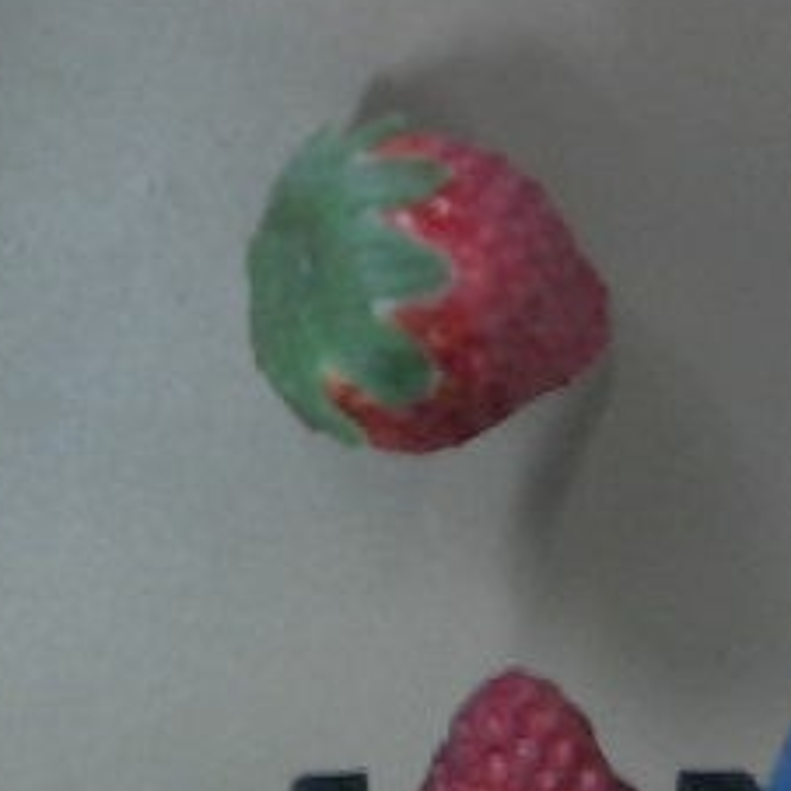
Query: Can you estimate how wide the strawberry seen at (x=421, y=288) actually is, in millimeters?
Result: Around 31 mm across.
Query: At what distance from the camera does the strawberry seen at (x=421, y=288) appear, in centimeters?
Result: Approximately 14.1 cm.
